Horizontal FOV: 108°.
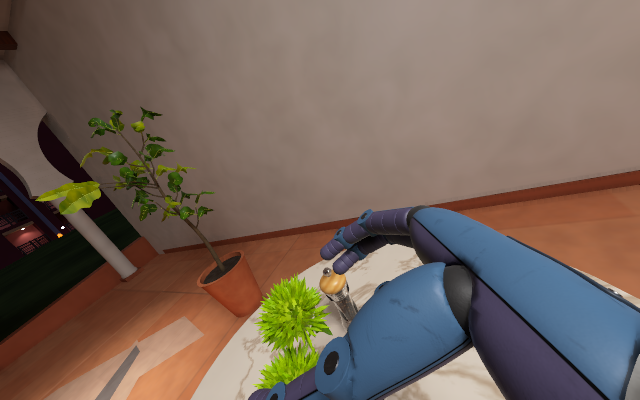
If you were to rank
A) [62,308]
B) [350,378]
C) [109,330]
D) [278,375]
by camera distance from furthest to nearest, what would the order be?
[62,308] > [109,330] > [278,375] > [350,378]

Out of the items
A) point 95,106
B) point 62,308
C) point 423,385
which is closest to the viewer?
point 423,385

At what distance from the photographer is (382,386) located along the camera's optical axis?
7.9 cm

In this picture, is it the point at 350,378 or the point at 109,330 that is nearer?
the point at 350,378

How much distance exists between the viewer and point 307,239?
99.93 inches

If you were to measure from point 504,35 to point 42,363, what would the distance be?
5280mm

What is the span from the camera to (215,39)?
1947mm

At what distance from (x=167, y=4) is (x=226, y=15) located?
24.08 inches

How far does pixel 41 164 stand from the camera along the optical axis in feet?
11.555

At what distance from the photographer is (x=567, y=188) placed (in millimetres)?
1491

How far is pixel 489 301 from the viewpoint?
0.063m

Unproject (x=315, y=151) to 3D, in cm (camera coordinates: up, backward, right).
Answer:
(43.7, -210.6, -4.1)

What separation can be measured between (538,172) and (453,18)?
1095mm

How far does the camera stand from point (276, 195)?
8.485 ft

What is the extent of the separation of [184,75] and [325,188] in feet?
5.734

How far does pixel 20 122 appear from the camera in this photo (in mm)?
3433

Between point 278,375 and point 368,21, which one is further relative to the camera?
point 368,21

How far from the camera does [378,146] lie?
6.080 feet

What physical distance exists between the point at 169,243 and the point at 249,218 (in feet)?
7.864

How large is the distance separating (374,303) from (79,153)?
5.700 m

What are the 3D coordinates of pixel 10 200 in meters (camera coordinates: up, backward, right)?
(-0.055, -25.677, -34.007)

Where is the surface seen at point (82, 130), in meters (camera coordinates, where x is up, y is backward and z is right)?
(1.053, -3.542, -3.599)
